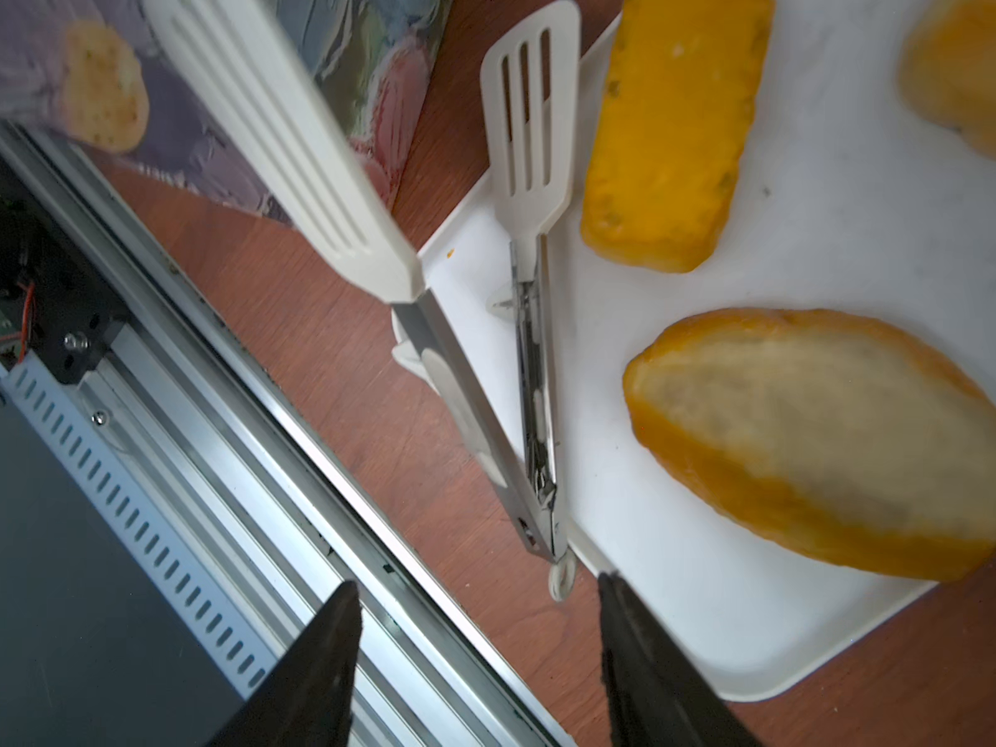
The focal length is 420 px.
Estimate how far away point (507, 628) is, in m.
0.238
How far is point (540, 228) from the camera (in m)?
0.192
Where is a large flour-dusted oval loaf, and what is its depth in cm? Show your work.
Pixel: (812, 439)
Edge pixels: (797, 553), (846, 314)
Size in pixels = √((846 − 797)² + (553 − 314)²) = 244 px
Actual size ≈ 8.7 cm
Depth = focal length × actual size ÷ size in pixels = 420 × 8.7 ÷ 244 = 15.0 cm
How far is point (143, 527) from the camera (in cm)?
28.3
